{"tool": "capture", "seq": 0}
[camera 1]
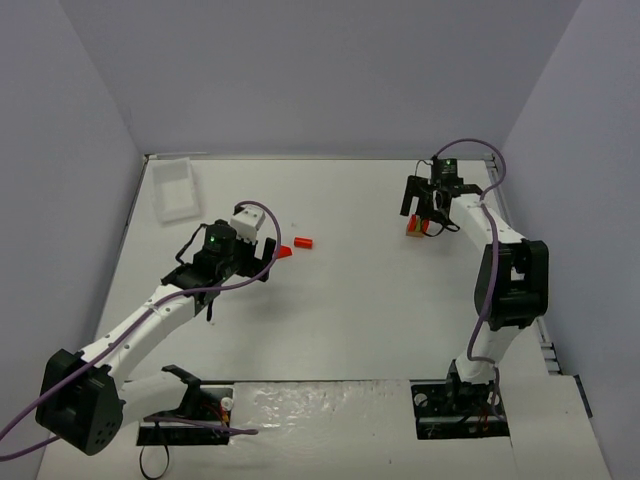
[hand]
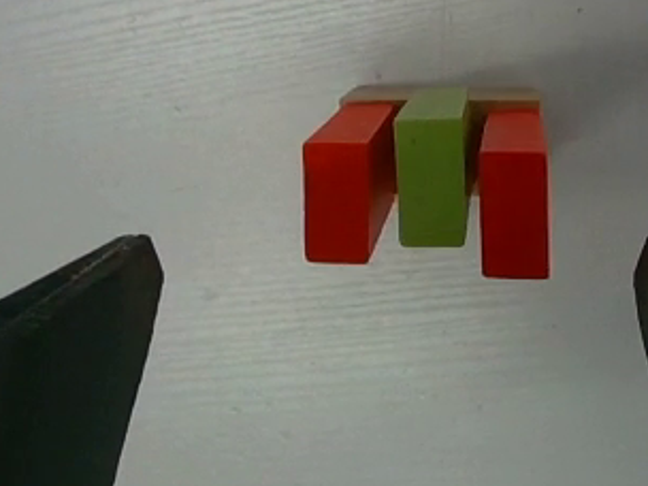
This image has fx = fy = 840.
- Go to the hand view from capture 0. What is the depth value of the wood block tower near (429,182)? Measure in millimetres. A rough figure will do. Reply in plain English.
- In camera coordinates, the wood block tower near (429,182) has a depth of 164 mm.
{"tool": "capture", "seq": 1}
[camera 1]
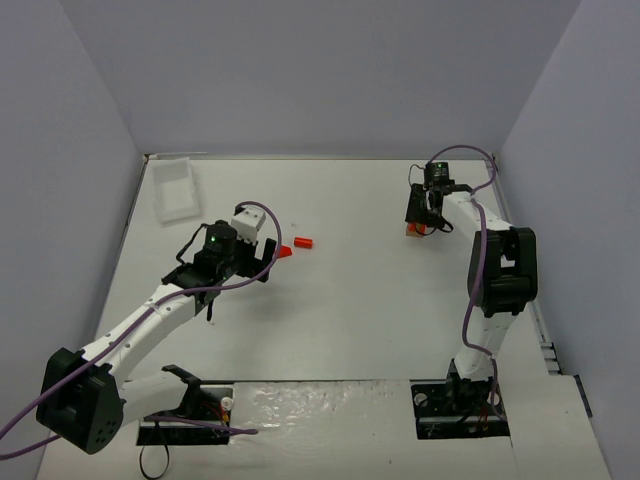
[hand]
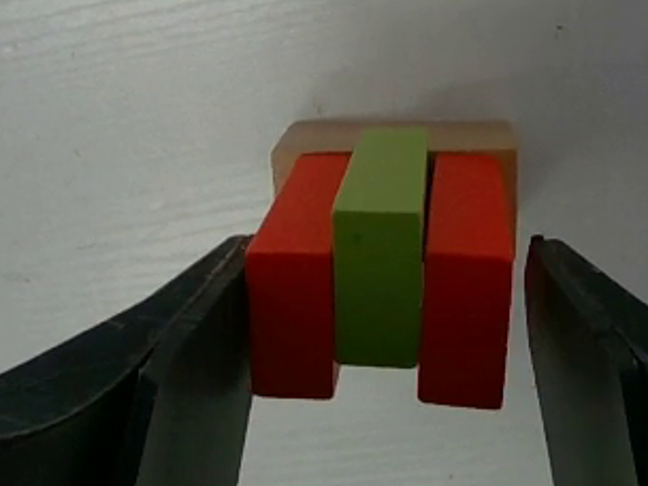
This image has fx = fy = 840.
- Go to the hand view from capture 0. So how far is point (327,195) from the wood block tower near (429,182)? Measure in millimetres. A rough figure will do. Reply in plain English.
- In the real scene, point (327,195) and the wood block tower near (429,182) are separated by 20 mm, point to point.
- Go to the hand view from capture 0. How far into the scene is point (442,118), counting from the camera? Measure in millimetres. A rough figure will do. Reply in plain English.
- Looking through the camera, point (442,118) is about 161 mm away.
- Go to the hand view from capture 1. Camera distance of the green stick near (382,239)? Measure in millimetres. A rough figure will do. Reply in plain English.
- The green stick near (382,239) sits 123 mm from the camera.
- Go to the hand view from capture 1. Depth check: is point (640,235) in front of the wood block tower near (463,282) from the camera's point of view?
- No
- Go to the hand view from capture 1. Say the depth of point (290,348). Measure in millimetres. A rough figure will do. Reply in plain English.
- Point (290,348) sits 128 mm from the camera.
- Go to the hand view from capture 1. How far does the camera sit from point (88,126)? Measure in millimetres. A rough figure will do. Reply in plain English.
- The distance between the lens and point (88,126) is 199 mm.
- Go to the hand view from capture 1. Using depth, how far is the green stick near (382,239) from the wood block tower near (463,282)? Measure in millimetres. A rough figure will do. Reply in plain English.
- The distance of the green stick near (382,239) from the wood block tower near (463,282) is about 13 mm.
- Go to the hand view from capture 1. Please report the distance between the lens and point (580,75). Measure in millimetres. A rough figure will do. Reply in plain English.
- From where the picture was taken, point (580,75) is about 178 mm away.
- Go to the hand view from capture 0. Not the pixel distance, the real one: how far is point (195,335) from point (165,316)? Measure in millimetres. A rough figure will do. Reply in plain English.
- The estimated distance from point (165,316) to point (195,335) is 11 mm.
